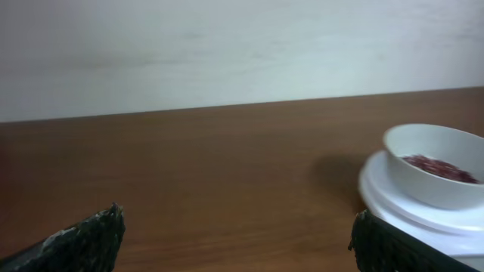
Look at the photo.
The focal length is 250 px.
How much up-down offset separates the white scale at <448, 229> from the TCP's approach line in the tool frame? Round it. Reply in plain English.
In the eye-in-hand camera, the up/down gap between the gripper's aim and the white scale at <448, 229> is 5 inches down.
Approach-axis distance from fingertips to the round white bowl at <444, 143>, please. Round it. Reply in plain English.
Depth-wise, along the approach, the round white bowl at <444, 143> lies in front of the fingers by 8 inches.
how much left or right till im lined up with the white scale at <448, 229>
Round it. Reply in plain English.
The horizontal offset in the image from the tool tip to the white scale at <448, 229> is 8 inches right.
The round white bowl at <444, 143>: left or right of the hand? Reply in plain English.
Compared with the jaws, the round white bowl at <444, 143> is off to the right.
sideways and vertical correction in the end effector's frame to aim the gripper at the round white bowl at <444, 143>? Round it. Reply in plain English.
Aligning the claw with the round white bowl at <444, 143> in gripper coordinates takes 10 inches right and 3 inches down.
